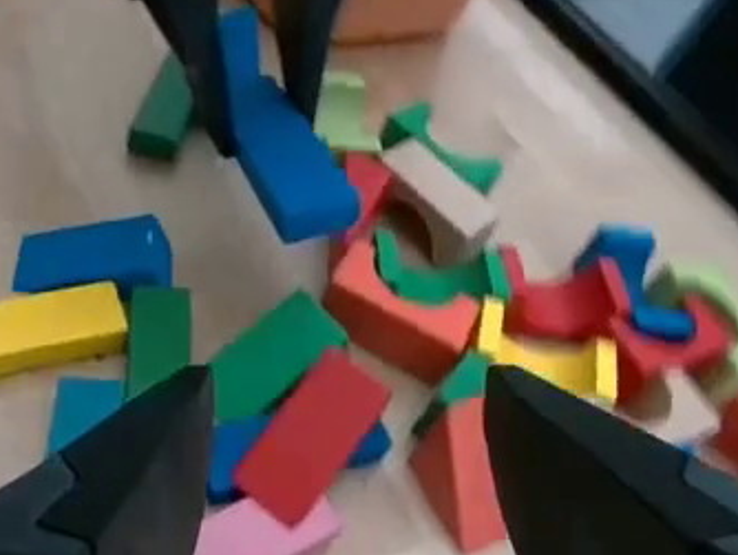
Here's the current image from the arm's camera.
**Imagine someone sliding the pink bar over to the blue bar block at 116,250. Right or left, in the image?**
Left.

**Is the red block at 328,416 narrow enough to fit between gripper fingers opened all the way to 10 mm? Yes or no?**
No.

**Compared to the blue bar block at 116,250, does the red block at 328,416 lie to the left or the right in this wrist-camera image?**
Right.

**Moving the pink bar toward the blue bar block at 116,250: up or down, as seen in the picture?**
Up.

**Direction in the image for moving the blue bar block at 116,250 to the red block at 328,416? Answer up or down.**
Down.

